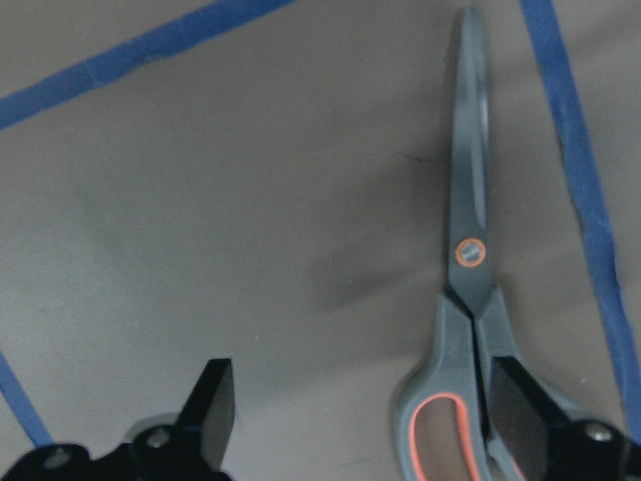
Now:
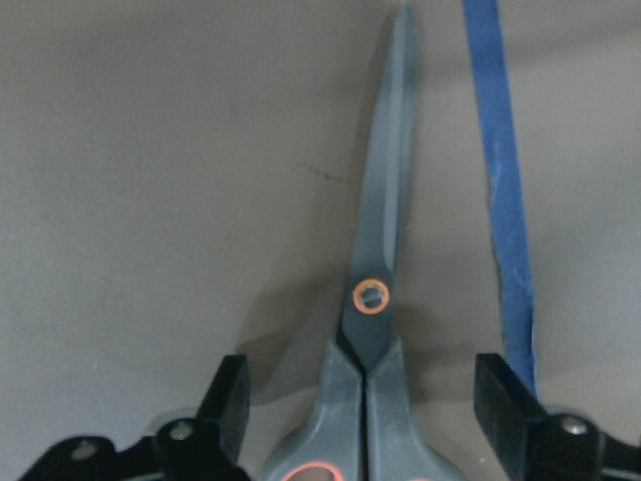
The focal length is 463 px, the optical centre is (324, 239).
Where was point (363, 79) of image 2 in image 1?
[440, 75]
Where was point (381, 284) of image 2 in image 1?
[477, 241]
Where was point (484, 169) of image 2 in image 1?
[554, 132]
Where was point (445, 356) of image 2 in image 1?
[540, 294]
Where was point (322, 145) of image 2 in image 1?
[413, 136]
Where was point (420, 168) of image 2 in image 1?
[498, 140]
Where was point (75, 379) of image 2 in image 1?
[244, 349]
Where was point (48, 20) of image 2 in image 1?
[187, 76]
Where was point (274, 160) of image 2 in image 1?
[376, 155]
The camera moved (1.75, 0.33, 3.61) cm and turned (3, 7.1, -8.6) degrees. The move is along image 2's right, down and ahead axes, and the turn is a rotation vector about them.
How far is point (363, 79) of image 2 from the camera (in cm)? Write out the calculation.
Match in image 1: (440, 75)
Lens distortion: small
Without the rotation = (440, 75) rotated by (-3, -7.1, 8.6) degrees = (400, 120)
Disparity in y = 120 − 79 = 41 px
Pixels from centre = 120 − 239 = -119 px
Depth = (focal length × move down − pixels from centre × move ahead) ÷ disparity = (463 × 0.33 − (-119) × 3.61) ÷ 41 = (152.79 − (-429.59)) ÷ 41 = 582.38 ÷ 41 = 14.2 cm
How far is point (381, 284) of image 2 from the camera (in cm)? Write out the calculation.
Match in image 1: (477, 241)
Lens distortion: small
Without the rotation = (477, 241) rotated by (-3, -7.1, 8.6) degrees = (412, 283)
Disparity in x = 412 − 381 = 31 px
Pixels from centre = 412 − 324 = 88 px
Depth = (focal length × move right − pixels from centre × move ahead) ÷ disparity = (463 × 1.75 − 88 × 3.61) ÷ 31 = (810.25 − 317.68) ÷ 31 = 492.57 ÷ 31 = 15.9 cm
